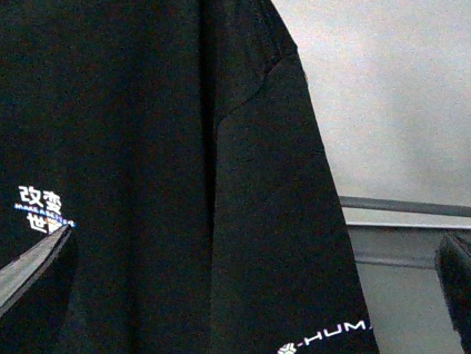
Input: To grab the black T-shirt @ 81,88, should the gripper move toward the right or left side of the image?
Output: left
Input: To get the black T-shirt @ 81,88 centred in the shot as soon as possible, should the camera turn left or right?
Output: left
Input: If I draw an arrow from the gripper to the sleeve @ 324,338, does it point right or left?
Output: right
